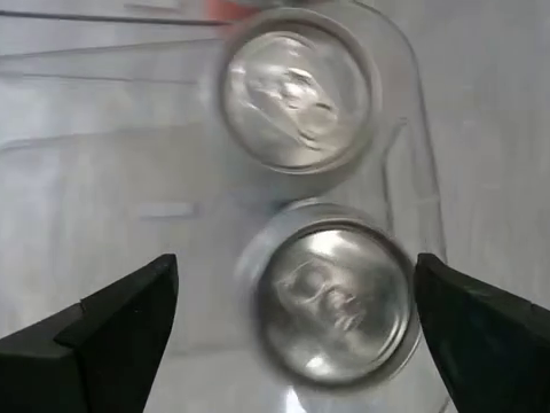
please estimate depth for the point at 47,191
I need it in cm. About 23.3 centimetres
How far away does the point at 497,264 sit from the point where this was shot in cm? About 25.8 centimetres
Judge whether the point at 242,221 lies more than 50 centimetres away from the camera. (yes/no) No
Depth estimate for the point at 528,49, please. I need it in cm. About 27.4 centimetres
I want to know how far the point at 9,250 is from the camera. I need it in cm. About 22.7 centimetres
